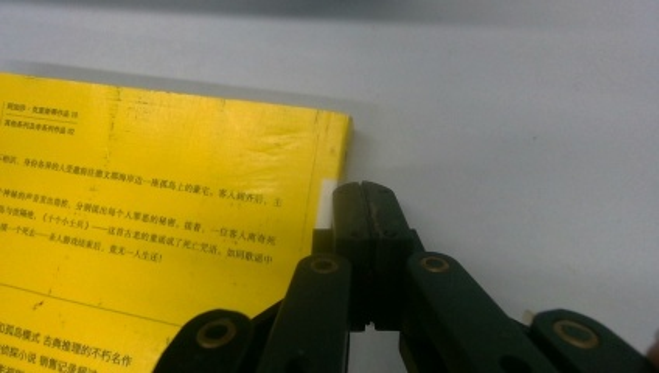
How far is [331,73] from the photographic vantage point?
0.391 feet

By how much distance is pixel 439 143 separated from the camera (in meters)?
0.110

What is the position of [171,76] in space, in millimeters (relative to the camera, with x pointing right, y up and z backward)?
(-61, 43, -130)

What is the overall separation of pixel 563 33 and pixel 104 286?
0.165 m

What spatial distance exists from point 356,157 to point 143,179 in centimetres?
6.8

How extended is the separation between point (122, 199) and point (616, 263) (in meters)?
0.150

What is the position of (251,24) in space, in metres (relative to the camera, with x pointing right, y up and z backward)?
(-0.030, 0.062, -0.127)

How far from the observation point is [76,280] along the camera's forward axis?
0.341 feet

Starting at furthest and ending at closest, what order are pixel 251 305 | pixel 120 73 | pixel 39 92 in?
pixel 120 73, pixel 39 92, pixel 251 305

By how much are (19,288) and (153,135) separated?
0.065 metres

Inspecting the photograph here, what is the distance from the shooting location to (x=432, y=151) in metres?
0.110

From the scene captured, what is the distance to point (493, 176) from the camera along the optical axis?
106mm

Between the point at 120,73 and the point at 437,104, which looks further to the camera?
the point at 120,73

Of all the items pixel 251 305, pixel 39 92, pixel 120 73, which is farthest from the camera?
pixel 120 73

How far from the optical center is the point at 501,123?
0.353 ft

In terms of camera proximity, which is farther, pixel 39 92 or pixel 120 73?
pixel 120 73

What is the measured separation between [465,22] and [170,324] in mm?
134

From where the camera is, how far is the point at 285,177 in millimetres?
99

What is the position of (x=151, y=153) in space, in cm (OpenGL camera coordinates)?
(-5.6, 1.1, -10.5)

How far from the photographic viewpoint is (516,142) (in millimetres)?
106

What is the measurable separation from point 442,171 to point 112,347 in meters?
0.114

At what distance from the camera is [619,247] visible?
9.8 centimetres
